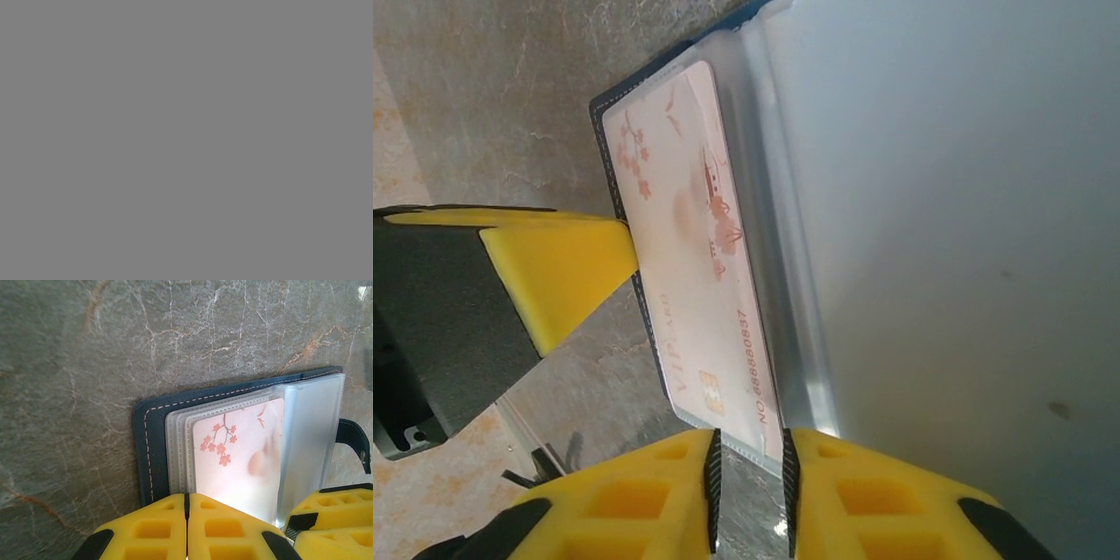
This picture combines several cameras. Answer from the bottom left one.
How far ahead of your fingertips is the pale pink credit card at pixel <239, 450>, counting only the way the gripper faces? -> Something like 1.6 centimeters.
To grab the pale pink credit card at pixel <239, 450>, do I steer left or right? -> I'm going with right.
